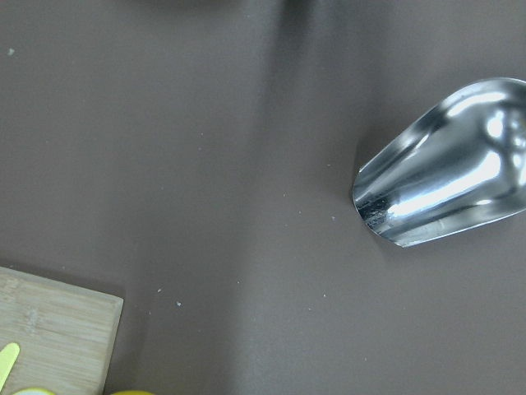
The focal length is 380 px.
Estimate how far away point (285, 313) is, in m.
0.31
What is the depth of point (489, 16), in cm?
30.2
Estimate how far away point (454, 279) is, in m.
0.30
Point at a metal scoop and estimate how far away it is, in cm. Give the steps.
Location: (444, 189)
Endpoints: (429, 109), (467, 229)
Span in pixels = sqrt((467 - 429)^2 + (229 - 109)^2) = 126 px
Physical span: about 9.5 cm
Distance = focal length * physical span / span in pixels = 380 * 9.5 / 126 = 28.7 cm
